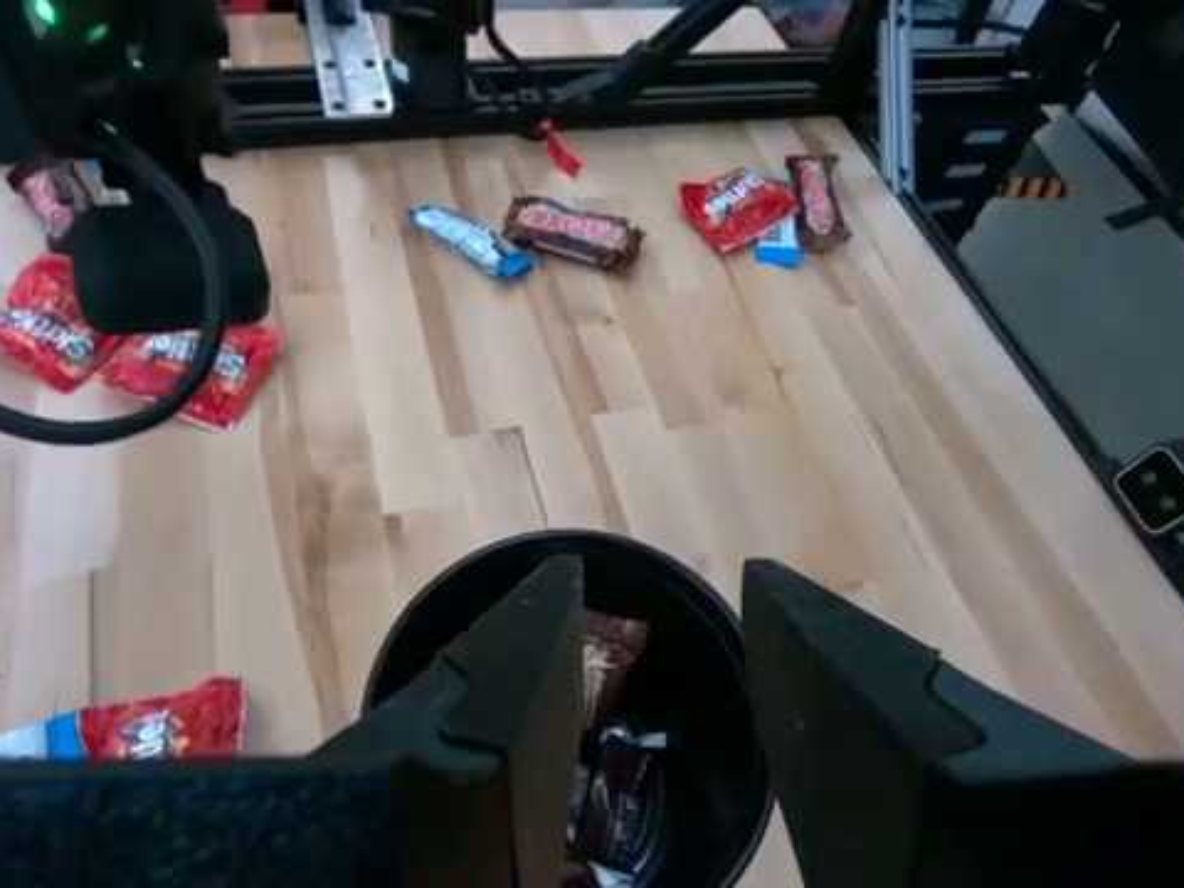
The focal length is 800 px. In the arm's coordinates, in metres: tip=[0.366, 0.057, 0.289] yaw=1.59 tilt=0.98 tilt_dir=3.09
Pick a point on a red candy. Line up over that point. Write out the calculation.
Red candy: pixel (178, 726)
Going straight down, the gripper lands: below the picture
Gap right in the picture ≈ -0.167 m
Gap up in the picture ≈ 0.057 m
Picture right, in the arm's axes = (cos(yaw), sin(yaw)) = (cos(1.59), sin(1.59)) = (-0.019, 1.000)
Picture up, in the arm's axes = (-sin(yaw), cos(yaw)) = (-1.000, -0.019)
Move = gap right × picture right + gap up × picture up = -0.167 × (-0.019, 1.000) + 0.057 × (-1.000, -0.019) = (-0.054, -0.168) m
New position = tip + move = (0.366, 0.057) + (-0.054, -0.168) = (0.312, -0.111) m
Distance to move = √((-0.054)² + (-0.168)²) = 0.176 m
Lined up before the move (within 0.02 m)? 0.176 ≥ 0.02, so no
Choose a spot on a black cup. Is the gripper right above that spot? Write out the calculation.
Black cup: pixel (682, 699)
Going straight down, the gripper lands: below the picture
Gap right in the picture ≈ 0.053 m
Gap up in the picture ≈ 0.071 m
Picture right, in the arm's axes = (cos(yaw), sin(yaw)) = (cos(1.59), sin(1.59)) = (-0.019, 1.000)
Picture up, in the arm's axes = (-sin(yaw), cos(yaw)) = (-1.000, -0.019)
Move = gap right × picture right + gap up × picture up = 0.053 × (-0.019, 1.000) + 0.071 × (-1.000, -0.019) = (-0.072, 0.052) m
New position = tip + move = (0.366, 0.057) + (-0.072, 0.052) = (0.294, 0.109) m
Distance to move = √((-0.072)² + 0.052²) = 0.089 m
Lined up (within 0.02 m)? 0.089 ≥ 0.02, so no
